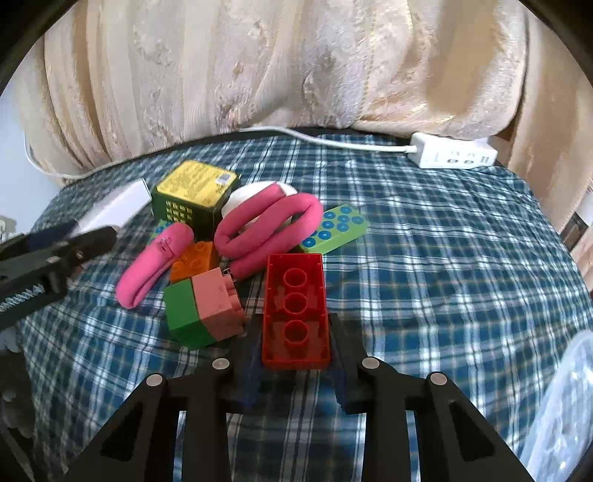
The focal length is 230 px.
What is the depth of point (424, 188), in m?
0.229
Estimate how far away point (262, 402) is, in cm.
10.9
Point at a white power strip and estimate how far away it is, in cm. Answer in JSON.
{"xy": [437, 153], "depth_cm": 24.3}
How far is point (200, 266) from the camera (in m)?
0.148
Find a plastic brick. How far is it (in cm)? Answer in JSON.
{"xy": [295, 333], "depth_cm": 10.5}
